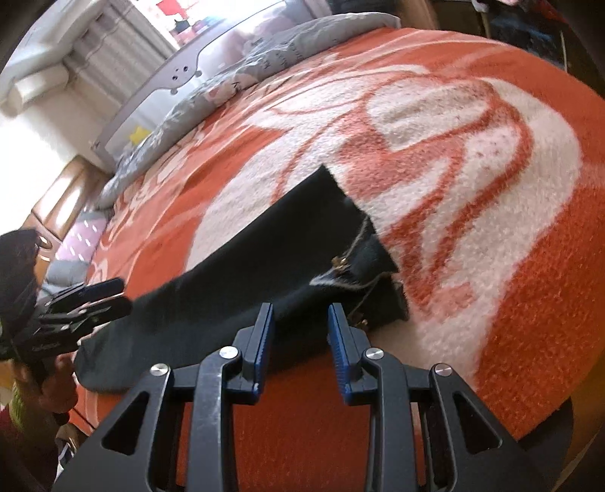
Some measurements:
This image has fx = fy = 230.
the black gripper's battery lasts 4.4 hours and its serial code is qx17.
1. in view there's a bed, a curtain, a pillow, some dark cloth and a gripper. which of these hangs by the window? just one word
curtain
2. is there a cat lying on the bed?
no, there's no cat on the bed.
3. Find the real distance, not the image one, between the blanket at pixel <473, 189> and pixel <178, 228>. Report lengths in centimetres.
The estimated distance from pixel <178, 228> to the blanket at pixel <473, 189> is 43.9 cm.
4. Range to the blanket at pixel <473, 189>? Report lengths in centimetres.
In this image, the depth of the blanket at pixel <473, 189> is roughly 14.3 cm.
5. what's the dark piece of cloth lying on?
the orange and white blanket
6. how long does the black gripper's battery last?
the black gripper's battery lasts 4.4 hours.
